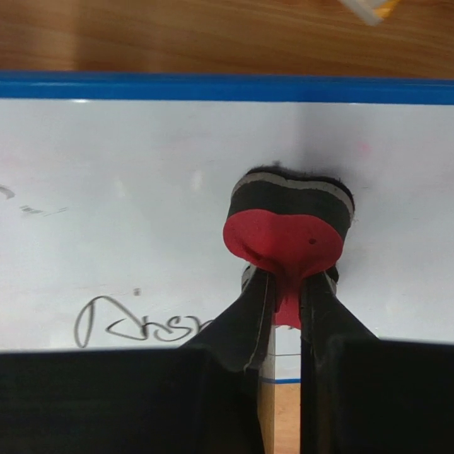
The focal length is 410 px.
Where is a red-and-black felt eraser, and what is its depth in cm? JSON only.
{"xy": [290, 215], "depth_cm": 11.8}
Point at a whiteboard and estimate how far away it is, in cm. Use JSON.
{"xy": [60, 194], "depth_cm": 13.6}
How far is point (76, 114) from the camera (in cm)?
11.6
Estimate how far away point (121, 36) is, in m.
0.219
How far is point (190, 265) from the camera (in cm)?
16.3
